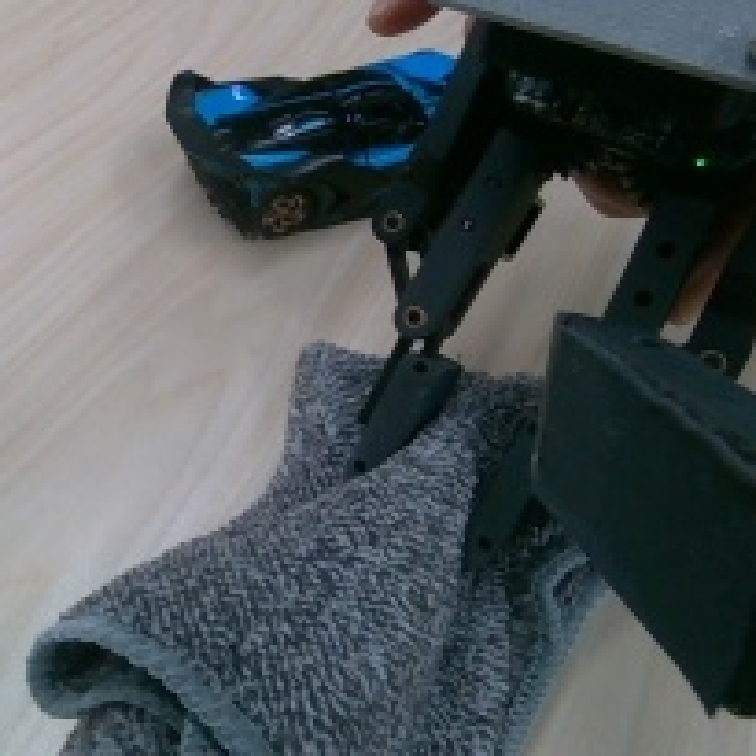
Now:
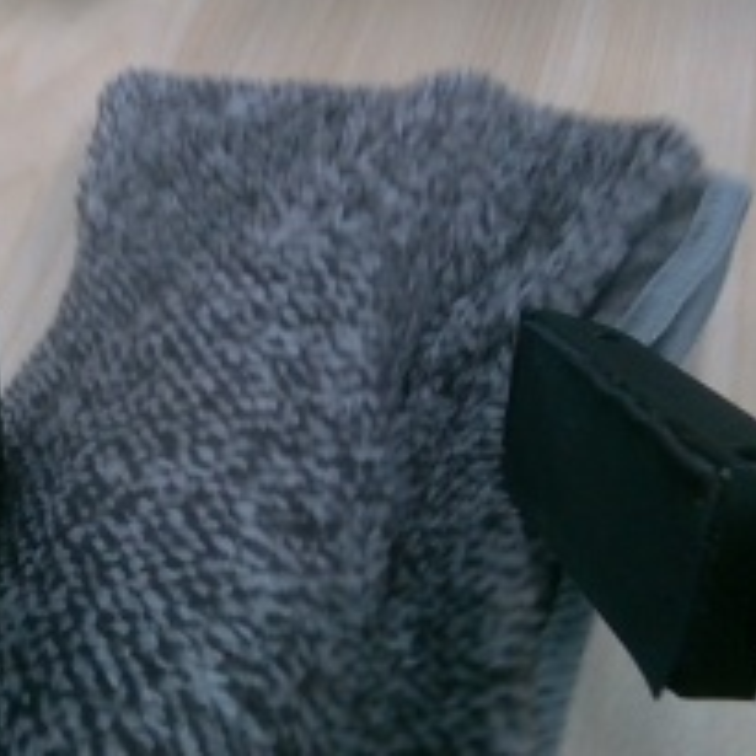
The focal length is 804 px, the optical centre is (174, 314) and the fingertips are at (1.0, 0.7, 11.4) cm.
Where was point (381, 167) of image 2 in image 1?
[480, 427]
